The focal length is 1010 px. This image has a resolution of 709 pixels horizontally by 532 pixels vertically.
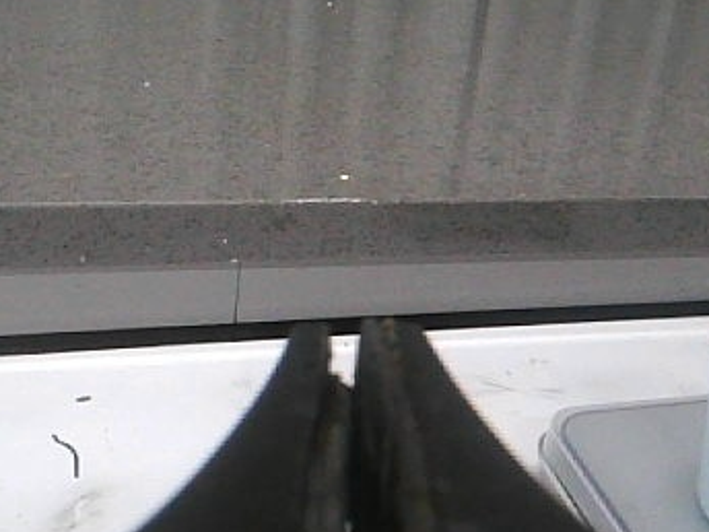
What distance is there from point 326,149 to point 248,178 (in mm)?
74

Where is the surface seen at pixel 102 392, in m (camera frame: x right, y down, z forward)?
(-0.139, 0.069, 0.567)

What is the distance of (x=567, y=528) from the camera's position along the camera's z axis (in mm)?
78

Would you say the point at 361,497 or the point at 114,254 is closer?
the point at 361,497

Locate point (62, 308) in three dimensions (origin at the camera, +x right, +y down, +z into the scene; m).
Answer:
(-0.168, 0.024, 0.589)

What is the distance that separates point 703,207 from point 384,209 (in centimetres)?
21.5

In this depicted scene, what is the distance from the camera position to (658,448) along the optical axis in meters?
0.511

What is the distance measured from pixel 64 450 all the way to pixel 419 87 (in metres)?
0.402

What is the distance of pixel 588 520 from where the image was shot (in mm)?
482

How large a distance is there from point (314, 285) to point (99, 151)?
155mm

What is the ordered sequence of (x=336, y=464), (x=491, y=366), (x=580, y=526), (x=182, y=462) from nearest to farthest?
(x=580, y=526), (x=336, y=464), (x=182, y=462), (x=491, y=366)

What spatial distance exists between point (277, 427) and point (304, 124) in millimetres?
605

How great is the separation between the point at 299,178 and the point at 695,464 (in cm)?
27.0

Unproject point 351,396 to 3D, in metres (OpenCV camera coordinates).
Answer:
(0.000, 0.015, 0.122)

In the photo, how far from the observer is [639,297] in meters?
0.691

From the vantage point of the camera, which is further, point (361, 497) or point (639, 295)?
point (639, 295)

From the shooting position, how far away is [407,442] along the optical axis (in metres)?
0.093

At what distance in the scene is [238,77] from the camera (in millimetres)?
769

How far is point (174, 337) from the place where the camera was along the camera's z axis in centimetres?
62.0

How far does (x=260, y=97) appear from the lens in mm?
732

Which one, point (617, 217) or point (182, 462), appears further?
point (617, 217)

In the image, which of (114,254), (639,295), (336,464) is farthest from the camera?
(639,295)

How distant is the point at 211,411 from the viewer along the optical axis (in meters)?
0.562
